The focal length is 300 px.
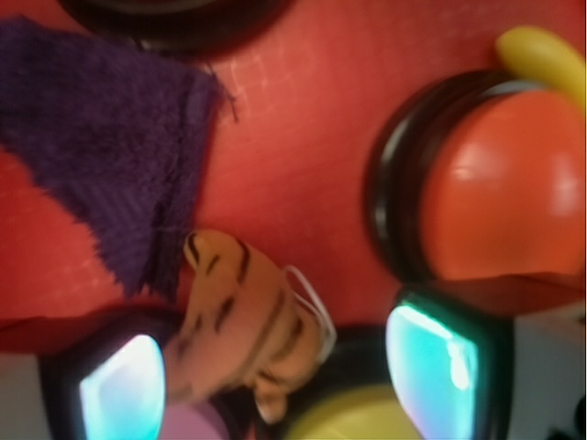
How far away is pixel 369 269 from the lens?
0.385 feet

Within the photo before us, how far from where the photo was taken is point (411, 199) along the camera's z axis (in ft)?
0.292

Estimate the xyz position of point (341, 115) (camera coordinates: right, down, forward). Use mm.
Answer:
(22, -37, 103)

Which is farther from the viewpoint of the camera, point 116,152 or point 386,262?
point 386,262

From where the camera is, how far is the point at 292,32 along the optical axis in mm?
95

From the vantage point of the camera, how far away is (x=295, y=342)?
9.3 cm

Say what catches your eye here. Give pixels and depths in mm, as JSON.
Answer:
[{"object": "tiger toy", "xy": [243, 316], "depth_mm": 78}]

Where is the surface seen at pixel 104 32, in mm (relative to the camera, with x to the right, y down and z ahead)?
(-51, -56, 82)

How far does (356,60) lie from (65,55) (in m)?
0.091

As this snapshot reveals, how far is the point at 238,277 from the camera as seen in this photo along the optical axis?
0.083 metres

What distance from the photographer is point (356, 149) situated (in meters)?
0.106

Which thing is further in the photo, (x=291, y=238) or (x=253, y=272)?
(x=291, y=238)

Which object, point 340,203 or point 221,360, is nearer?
point 221,360

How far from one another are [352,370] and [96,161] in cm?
11.0

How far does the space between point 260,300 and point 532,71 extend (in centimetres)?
11.7

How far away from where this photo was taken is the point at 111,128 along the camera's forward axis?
88mm

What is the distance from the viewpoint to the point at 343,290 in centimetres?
11.9
